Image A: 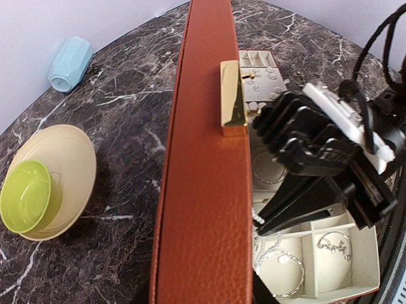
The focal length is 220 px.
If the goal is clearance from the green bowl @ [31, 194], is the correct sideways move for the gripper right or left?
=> Right.
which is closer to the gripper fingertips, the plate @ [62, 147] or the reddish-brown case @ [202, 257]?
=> The reddish-brown case.
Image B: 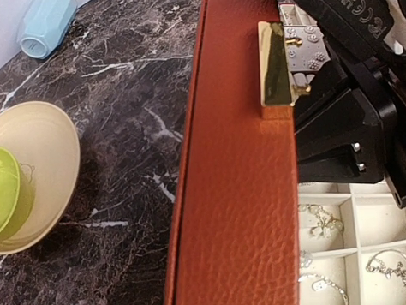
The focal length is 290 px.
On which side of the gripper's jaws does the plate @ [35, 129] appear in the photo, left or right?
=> Left.
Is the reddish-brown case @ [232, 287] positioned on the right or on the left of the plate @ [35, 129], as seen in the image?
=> Right.
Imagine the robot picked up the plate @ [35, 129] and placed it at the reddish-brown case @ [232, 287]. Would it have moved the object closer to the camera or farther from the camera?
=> Closer.
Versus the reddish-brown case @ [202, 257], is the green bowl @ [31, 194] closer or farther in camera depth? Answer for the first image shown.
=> Farther.
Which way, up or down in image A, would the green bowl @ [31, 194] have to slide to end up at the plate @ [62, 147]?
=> Up.
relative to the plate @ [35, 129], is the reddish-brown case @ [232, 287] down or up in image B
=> Down.
